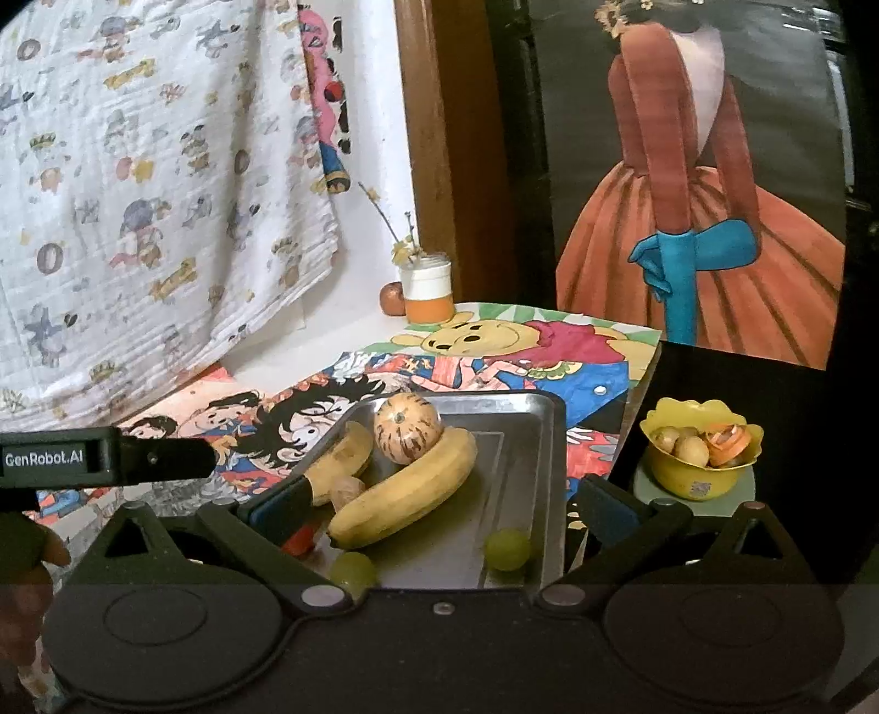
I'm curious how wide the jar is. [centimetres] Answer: about 7.6cm
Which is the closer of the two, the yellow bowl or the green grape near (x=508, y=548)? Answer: the green grape
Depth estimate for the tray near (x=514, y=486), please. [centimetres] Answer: about 27.3cm
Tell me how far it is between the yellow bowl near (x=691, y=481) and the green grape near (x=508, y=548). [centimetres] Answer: about 46.8cm
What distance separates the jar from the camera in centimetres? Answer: about 62.5cm
